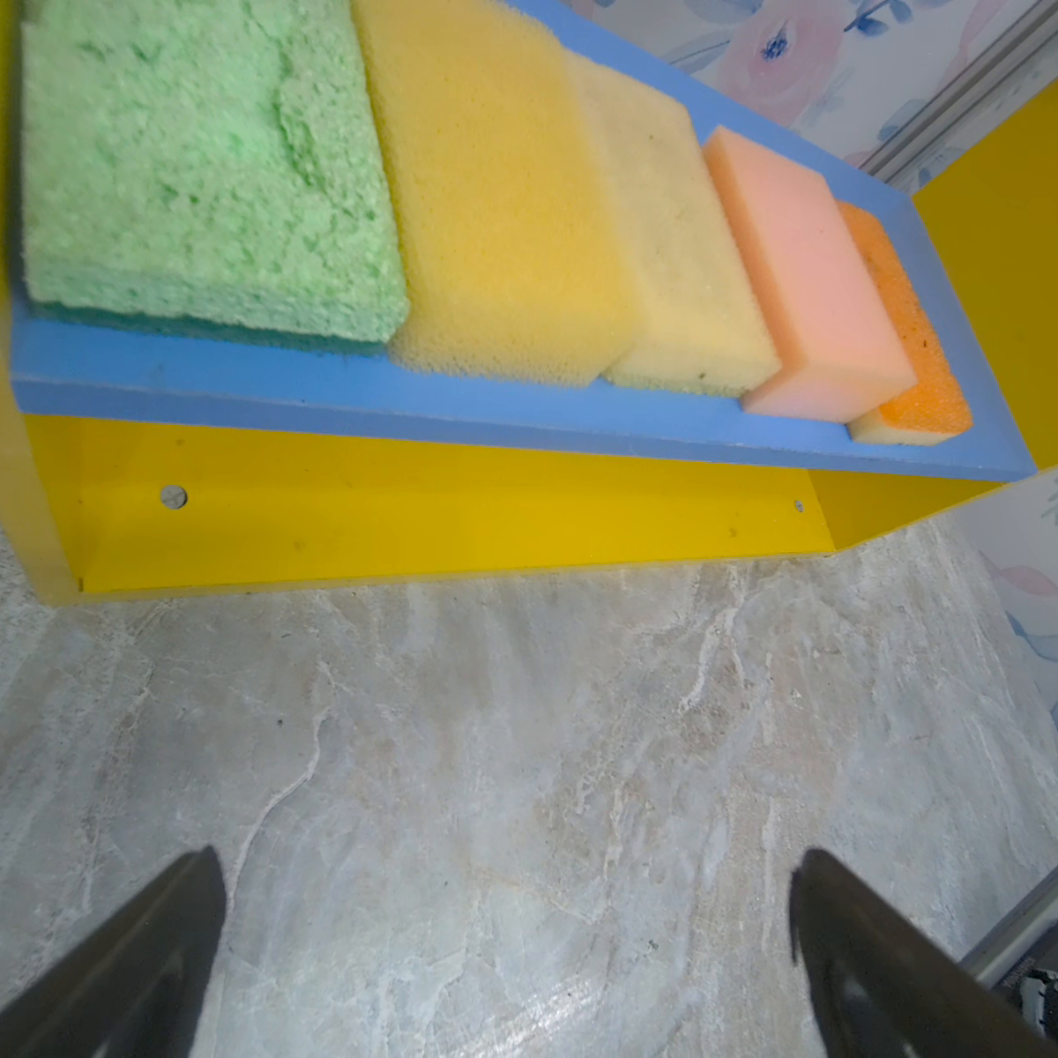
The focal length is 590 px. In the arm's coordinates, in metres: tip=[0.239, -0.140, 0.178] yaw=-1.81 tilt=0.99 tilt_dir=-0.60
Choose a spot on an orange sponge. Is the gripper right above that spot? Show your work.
Orange sponge: at (927, 416)
Going straight down, the gripper lands at: (296, 861)
Error right in the picture ≈ 0.214 m
Error up in the picture ≈ 0.160 m
Picture right, in the arm's axes = (cos(yaw), sin(yaw)) = (cos(-1.81), sin(-1.81)) = (-0.237, -0.972)
Picture up, in the arm's axes = (-sin(yaw), cos(yaw)) = (0.972, -0.237)
Move = error right · picture right + error up · picture up = 0.214 · (-0.237, -0.972) + 0.160 · (0.972, -0.237) = (0.105, -0.246) m
Goal = tip + move = (0.239, -0.140) + (0.105, -0.246) = (0.344, -0.386) m
Distance to move = √(0.105² + (-0.246)²) = 0.267 m
Lined up (within 0.02 m)? 0.267 ≥ 0.02, so no
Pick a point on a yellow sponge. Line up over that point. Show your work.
Yellow sponge: at (704, 343)
Going straight down, the gripper lands at: (296, 861)
Error right in the picture ≈ 0.075 m
Error up in the picture ≈ 0.139 m
Picture right, in the arm's axes = (cos(yaw), sin(yaw)) = (cos(-1.81), sin(-1.81)) = (-0.237, -0.972)
Picture up, in the arm's axes = (-sin(yaw), cos(yaw)) = (0.972, -0.237)
Move = error right · picture right + error up · picture up = 0.075 · (-0.237, -0.972) + 0.139 · (0.972, -0.237) = (0.117, -0.106) m
Goal = tip + move = (0.239, -0.140) + (0.117, -0.106) = (0.356, -0.246) m
Distance to move = √(0.117² + (-0.106)²) = 0.158 m
Lined up already (within 0.02 m)? 0.158 ≥ 0.02, so no
